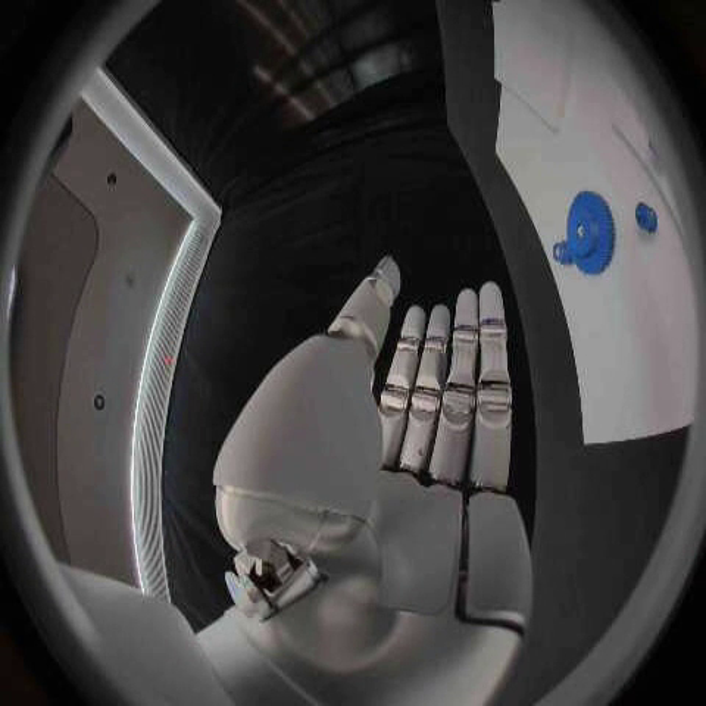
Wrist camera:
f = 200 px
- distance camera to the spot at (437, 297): 66 cm
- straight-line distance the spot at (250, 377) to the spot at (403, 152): 123 cm
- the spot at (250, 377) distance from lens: 90 cm
